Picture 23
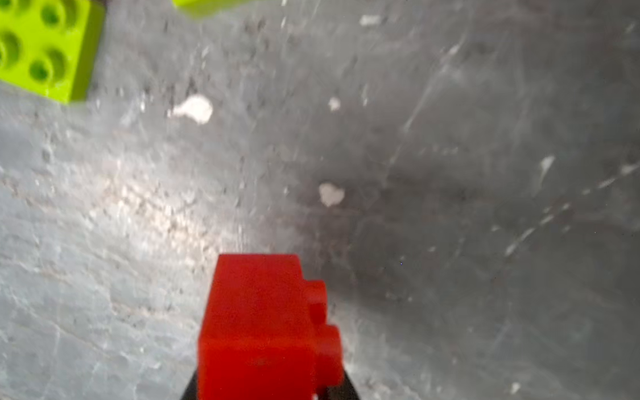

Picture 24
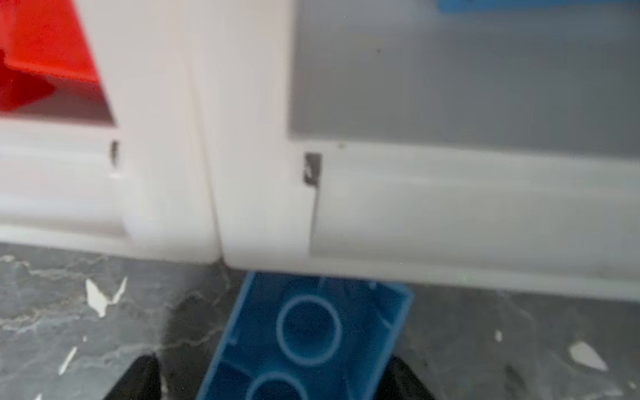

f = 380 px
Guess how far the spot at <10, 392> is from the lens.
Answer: 9.9 centimetres
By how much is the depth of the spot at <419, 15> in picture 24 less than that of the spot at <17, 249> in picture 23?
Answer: 3.1 centimetres
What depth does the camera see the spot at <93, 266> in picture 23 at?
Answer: 13.1 centimetres
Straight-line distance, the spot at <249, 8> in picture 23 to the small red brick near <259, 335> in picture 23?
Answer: 9.1 centimetres
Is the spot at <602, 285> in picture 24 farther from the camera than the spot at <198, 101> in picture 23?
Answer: no
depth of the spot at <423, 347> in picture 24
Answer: 10.6 centimetres
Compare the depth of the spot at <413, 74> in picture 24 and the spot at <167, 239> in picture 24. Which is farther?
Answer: the spot at <413, 74> in picture 24
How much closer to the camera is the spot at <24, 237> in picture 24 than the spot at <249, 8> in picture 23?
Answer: 4.6 centimetres
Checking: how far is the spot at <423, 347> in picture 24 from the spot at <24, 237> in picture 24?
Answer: 9.4 centimetres
